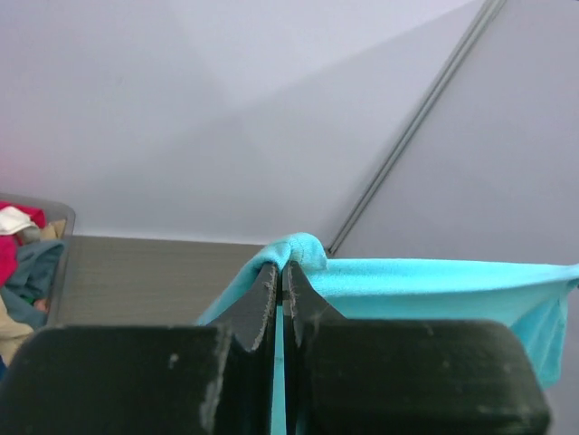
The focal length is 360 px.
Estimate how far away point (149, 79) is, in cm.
69.8
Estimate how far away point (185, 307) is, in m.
0.79
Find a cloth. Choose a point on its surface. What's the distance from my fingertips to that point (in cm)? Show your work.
Where the fingertips would meet: at (282, 263), depth ≈ 14.9 cm
Cloth: at (31, 281), depth ≈ 56.7 cm
Forward = object depth − fingertip depth = 56.7 − 14.9 = 41.8 cm
Right of the fingertips ≈ -41.5 cm
Down from the fingertips ≈ 8.2 cm
Total distance = √(forward² + right² + down²) = √(41.8² + (-41.5)² + 8.2²) = 59.5 cm
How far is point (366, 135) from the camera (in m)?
1.06
